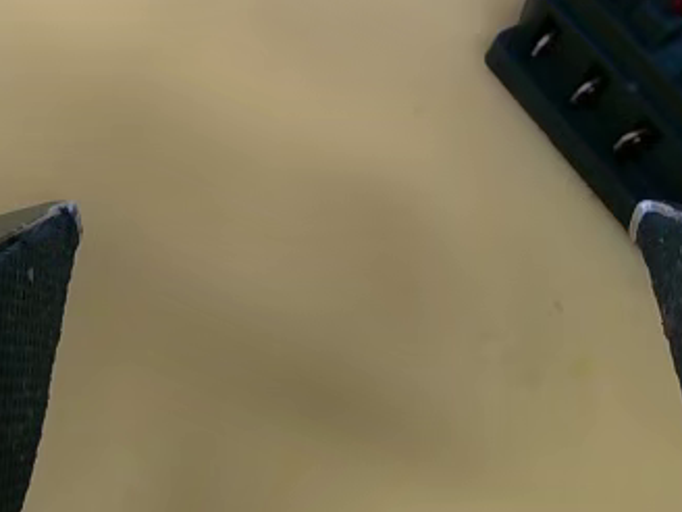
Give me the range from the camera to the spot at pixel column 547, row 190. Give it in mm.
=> ~176 millimetres
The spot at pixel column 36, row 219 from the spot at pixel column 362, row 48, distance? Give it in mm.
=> ~105 millimetres
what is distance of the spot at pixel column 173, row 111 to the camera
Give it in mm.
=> ~157 millimetres
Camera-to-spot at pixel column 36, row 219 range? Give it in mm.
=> ~88 millimetres
